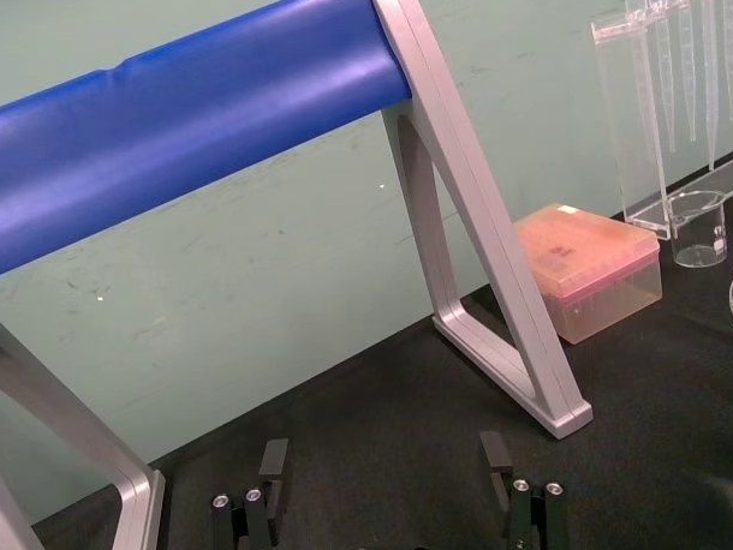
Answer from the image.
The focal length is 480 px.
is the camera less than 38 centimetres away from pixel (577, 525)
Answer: Yes.
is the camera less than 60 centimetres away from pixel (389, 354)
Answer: Yes.
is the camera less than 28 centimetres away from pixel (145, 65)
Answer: Yes.
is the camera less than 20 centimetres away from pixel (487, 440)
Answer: Yes.
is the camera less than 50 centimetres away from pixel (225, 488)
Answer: Yes.
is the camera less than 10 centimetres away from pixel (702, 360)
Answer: No.
